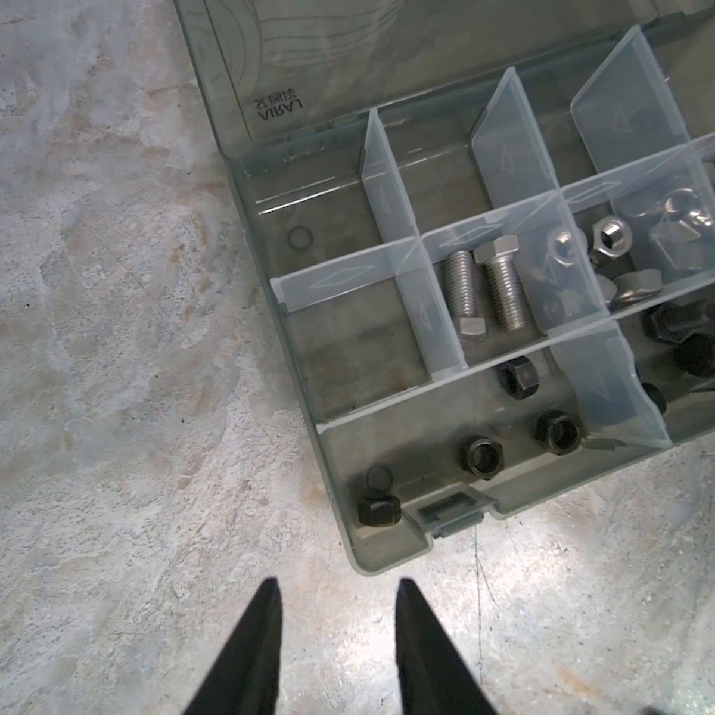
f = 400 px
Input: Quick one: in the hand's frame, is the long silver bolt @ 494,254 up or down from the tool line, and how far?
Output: Up 3.9 cm
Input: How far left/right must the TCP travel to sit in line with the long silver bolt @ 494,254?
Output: Right 9.2 cm
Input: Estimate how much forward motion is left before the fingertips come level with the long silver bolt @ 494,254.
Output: 16.7 cm
